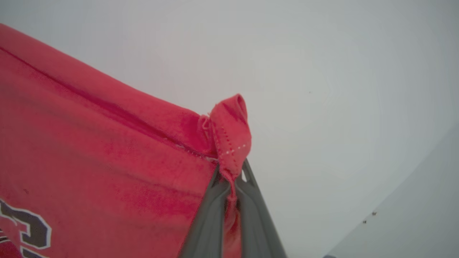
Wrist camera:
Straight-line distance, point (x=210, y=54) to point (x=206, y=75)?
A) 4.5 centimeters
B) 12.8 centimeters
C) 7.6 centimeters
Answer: A)
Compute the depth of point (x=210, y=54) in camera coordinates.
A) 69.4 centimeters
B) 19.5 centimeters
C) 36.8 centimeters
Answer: C)
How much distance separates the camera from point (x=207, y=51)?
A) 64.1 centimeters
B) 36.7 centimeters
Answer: B)
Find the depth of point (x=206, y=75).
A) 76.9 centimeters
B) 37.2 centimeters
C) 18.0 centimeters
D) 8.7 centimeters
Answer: B)
